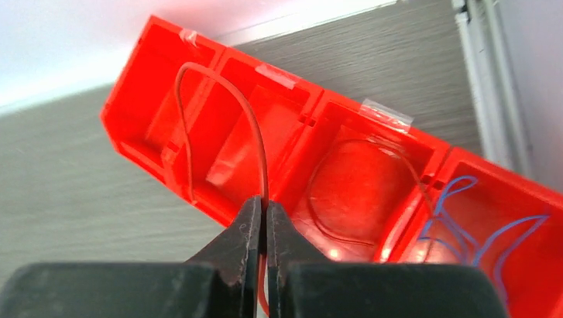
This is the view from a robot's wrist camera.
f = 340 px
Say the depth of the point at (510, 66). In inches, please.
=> approx. 14.7 inches
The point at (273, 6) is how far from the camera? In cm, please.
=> approx. 42.4 centimetres
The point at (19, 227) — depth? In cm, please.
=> approx. 52.9 centimetres
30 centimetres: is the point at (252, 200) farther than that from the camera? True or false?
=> false
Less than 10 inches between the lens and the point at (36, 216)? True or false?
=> false
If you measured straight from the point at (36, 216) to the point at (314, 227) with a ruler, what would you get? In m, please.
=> approx. 0.458 metres
